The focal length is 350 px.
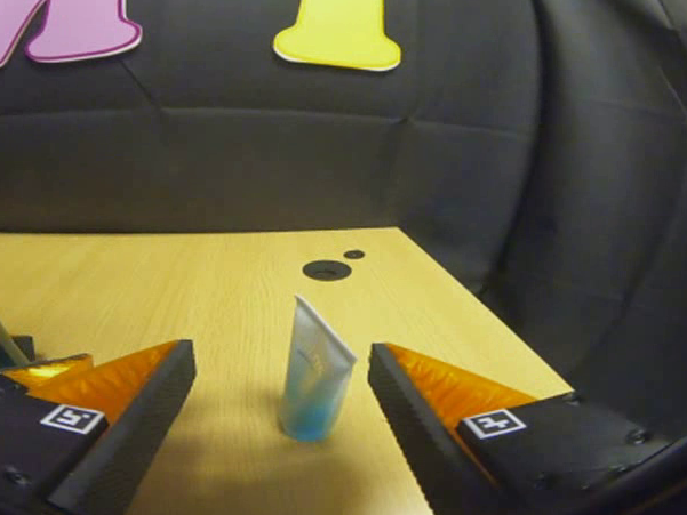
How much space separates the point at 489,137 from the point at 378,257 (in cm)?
30.0

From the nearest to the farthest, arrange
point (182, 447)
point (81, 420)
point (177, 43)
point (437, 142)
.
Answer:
point (81, 420), point (182, 447), point (177, 43), point (437, 142)

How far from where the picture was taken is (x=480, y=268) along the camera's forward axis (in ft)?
2.421

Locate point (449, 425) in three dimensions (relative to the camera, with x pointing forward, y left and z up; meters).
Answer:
(0.084, -0.033, -0.055)

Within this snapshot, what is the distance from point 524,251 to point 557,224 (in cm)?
10.8

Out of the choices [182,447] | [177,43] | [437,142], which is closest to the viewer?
[182,447]

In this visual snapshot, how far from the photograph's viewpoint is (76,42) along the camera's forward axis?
227 mm

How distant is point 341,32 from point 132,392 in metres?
0.441

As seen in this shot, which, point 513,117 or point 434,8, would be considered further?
point 513,117

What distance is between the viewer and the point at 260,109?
0.376 metres

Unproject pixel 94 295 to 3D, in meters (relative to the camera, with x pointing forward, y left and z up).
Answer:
(0.294, 0.259, -0.052)

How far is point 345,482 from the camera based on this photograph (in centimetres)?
15.9

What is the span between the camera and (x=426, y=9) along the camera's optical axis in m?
0.334

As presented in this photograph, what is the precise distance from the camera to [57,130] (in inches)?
11.64

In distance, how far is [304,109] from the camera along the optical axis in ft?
1.288

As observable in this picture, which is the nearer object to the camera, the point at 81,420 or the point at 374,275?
the point at 81,420

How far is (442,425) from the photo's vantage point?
8.5cm

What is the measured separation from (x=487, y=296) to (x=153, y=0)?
878 millimetres

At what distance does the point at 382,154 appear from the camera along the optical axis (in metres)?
0.471

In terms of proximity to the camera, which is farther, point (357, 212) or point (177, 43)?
point (357, 212)

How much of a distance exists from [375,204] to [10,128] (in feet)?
1.880

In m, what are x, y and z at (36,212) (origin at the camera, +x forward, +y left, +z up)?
(0.365, 0.466, 0.070)

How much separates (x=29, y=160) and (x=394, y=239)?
57.5cm
